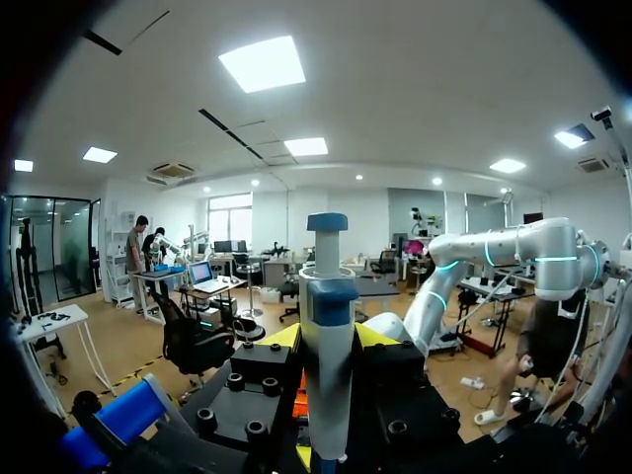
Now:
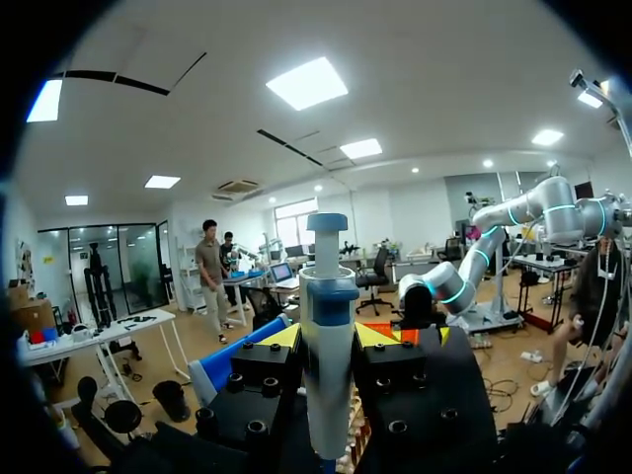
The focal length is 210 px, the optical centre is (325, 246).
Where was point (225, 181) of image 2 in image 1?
[161, 162]
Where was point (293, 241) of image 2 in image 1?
[223, 235]
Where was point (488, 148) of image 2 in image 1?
[441, 167]
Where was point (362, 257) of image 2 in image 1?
[291, 260]
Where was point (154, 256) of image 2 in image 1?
[85, 237]
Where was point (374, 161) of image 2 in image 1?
[318, 162]
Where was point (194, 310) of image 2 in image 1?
[117, 302]
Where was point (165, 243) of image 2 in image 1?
[96, 224]
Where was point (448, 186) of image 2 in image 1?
[391, 197]
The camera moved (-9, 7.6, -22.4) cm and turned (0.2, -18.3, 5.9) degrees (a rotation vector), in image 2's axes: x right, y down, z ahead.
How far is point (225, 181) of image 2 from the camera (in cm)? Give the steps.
In image 1: (161, 162)
Lens distortion: too large to triangulate
Estimated depth: about 365.4 cm
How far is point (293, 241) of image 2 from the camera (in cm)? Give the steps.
In image 1: (223, 235)
Lens distortion: too large to triangulate
Estimated depth: about 618.3 cm
